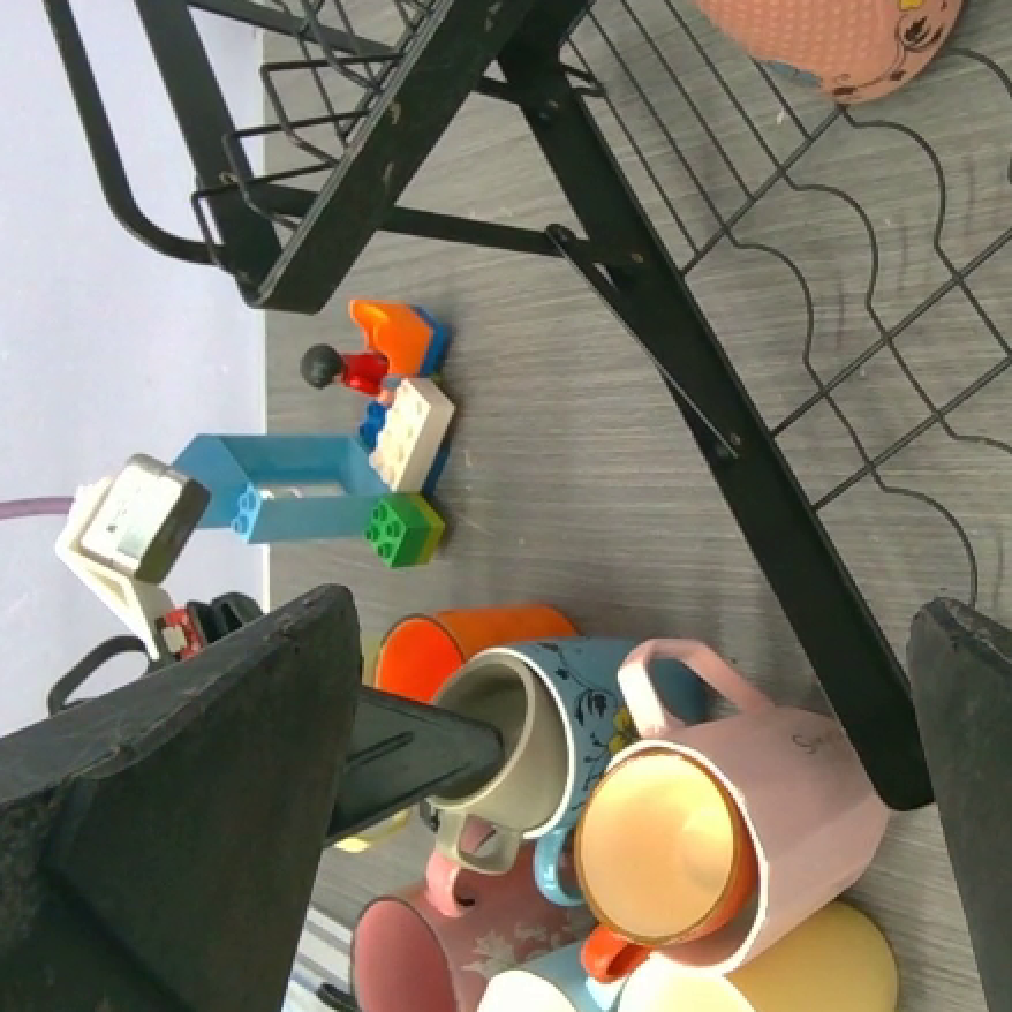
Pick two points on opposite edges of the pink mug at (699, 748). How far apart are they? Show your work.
Real span ≈ 11.5 cm
Edge pixels: (642, 643), (796, 925)
Span in pixels = √((796 - 642)² + (925 - 643)²) = 321 px
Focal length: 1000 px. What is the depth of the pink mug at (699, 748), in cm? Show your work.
Depth = focal length · real span / span in pixels = 1000 · 11.5 / 321 = 35.8 cm
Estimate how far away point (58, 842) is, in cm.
7.3
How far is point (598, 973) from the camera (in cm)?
34.5
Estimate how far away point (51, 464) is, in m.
0.724
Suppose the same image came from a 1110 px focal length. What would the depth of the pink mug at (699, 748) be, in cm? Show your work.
Depth = focal length · real span / span in pixels = 1110 · 11.5 / 321 = 39.8 cm
